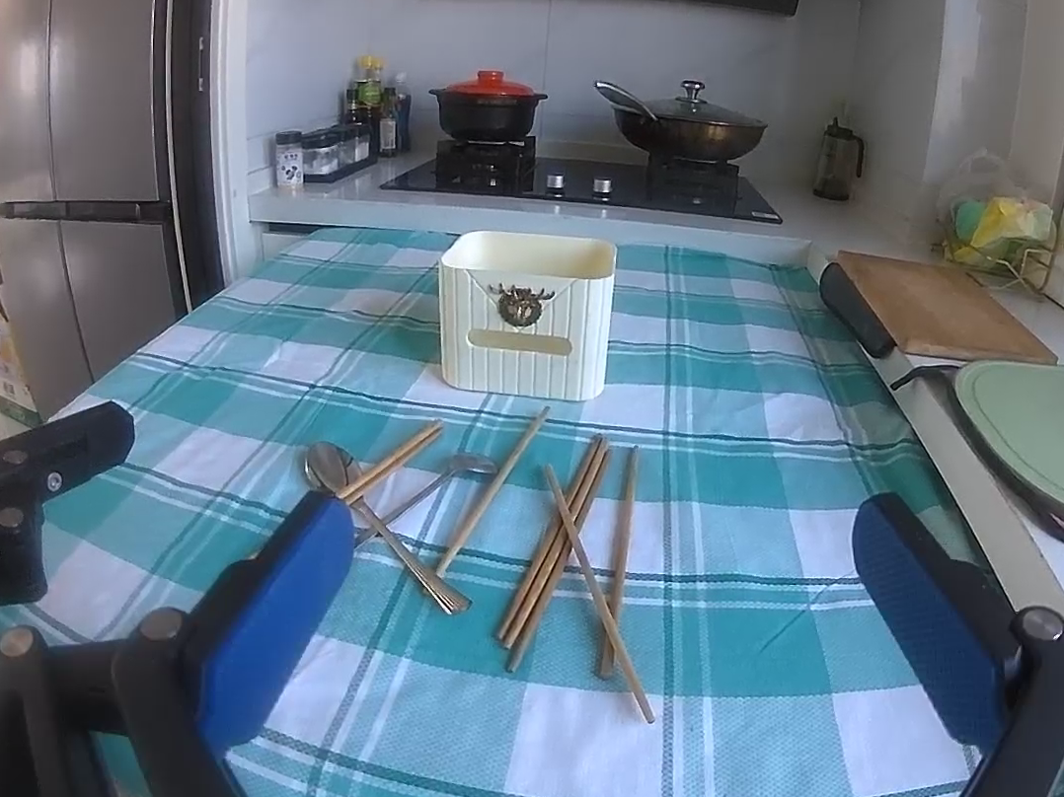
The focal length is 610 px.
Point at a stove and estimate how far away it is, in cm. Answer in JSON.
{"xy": [678, 185], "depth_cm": 118.3}
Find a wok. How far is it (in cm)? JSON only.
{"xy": [689, 128], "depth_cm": 108.5}
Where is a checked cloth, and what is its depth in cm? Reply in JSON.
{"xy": [420, 778], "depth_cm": 22.3}
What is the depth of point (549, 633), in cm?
32.7
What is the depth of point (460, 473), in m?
0.458
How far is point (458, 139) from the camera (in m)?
1.212
